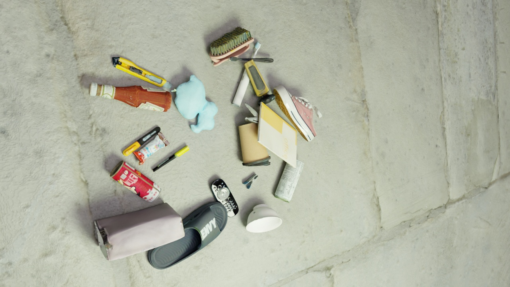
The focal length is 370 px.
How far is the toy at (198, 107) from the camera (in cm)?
106.3
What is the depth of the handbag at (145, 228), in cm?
95.8
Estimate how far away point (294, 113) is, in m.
1.18
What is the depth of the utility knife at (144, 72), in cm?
99.8
